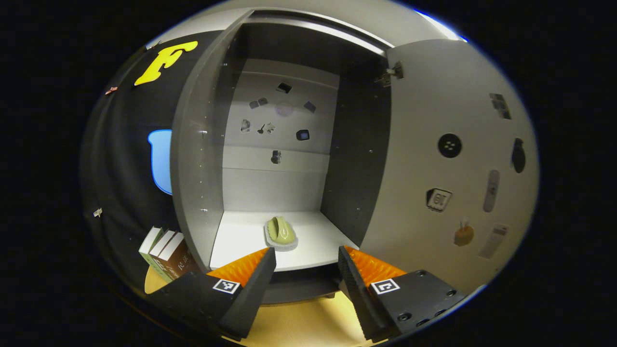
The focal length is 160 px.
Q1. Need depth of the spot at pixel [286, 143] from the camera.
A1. It's 50.9 cm away.

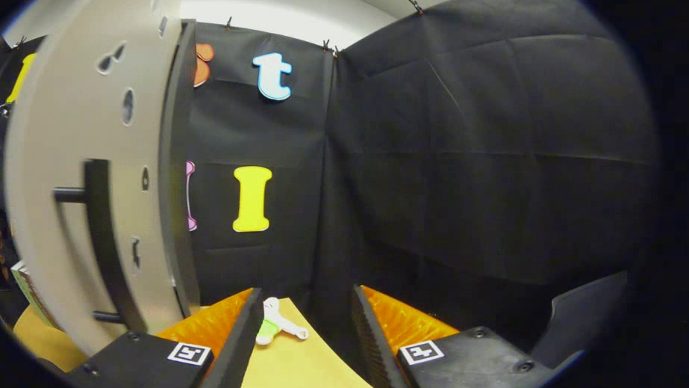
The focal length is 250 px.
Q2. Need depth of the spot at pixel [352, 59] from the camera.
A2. It's 92.3 cm away.

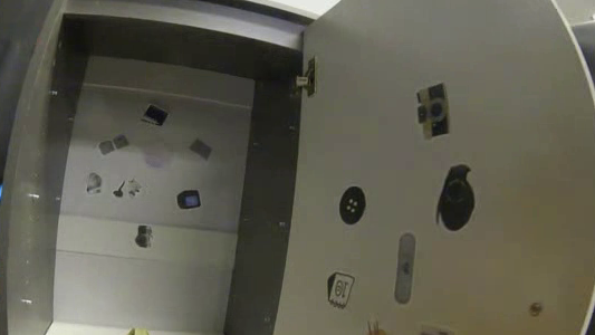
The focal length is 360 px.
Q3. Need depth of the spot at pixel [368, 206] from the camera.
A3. It's 34.1 cm away.

